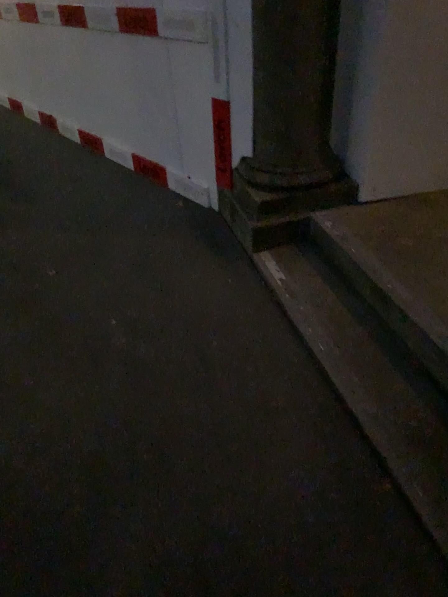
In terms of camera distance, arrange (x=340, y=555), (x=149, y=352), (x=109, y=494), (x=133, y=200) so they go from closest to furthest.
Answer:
(x=340, y=555), (x=109, y=494), (x=149, y=352), (x=133, y=200)

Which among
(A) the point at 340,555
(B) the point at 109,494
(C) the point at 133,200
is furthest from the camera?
(C) the point at 133,200

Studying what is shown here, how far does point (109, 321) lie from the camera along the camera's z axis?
7.60ft

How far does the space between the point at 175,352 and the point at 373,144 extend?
142 cm

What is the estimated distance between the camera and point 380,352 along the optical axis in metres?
1.97

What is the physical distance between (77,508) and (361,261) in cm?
149

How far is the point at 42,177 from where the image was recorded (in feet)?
13.2

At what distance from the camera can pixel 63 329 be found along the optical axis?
230 centimetres

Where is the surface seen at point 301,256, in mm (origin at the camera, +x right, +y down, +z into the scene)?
(406, -185, 2570)

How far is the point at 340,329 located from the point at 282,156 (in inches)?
39.0

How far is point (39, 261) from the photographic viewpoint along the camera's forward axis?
2.85m

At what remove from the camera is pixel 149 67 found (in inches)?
126

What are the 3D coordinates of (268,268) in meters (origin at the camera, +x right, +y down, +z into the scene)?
(0.23, -0.12, 2.51)

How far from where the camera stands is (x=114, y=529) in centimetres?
146

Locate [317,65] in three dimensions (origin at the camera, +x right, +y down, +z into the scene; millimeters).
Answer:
(441, -1060, 2309)

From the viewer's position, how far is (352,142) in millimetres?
2662

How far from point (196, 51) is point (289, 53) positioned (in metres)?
0.69

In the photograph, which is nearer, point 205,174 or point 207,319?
point 207,319

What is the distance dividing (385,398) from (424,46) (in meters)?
1.67

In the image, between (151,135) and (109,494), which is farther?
(151,135)

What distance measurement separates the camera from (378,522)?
4.64 ft

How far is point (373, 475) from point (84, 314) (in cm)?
149

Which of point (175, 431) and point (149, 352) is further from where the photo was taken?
point (149, 352)
